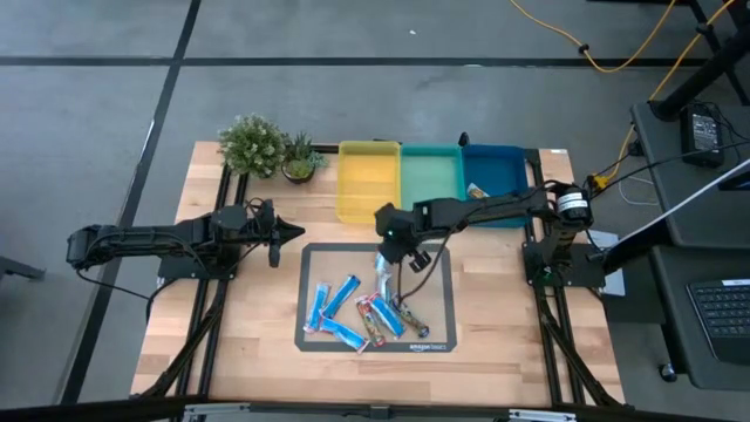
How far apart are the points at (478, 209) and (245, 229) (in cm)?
54.6
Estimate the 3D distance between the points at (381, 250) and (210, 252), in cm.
42.1
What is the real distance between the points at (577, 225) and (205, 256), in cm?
82.6
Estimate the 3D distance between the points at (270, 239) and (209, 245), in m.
0.139
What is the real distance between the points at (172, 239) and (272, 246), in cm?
21.9
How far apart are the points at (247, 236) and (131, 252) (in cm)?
26.3
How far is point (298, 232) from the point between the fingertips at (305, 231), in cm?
2.6
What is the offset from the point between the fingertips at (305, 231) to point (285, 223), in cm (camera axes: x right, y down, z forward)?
-4.7, -2.2, -2.3
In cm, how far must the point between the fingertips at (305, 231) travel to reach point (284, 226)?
5.7
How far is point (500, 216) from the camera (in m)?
0.716
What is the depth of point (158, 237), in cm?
83.6
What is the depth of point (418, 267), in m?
0.904
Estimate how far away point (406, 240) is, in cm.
86.8
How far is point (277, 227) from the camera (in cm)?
96.4
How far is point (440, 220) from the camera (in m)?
0.746
